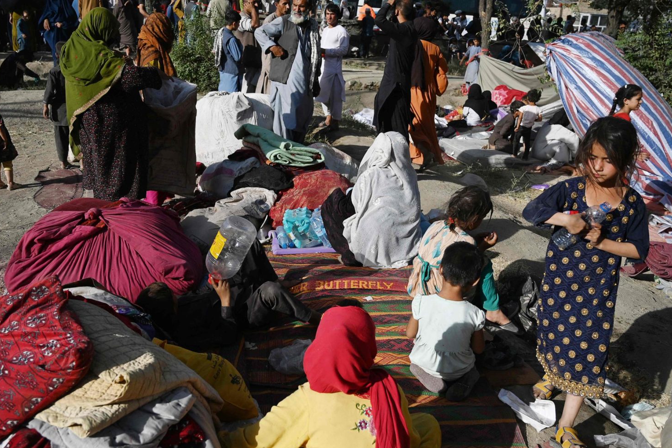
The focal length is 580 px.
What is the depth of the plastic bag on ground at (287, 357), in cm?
291.8
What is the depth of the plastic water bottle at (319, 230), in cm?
449.2
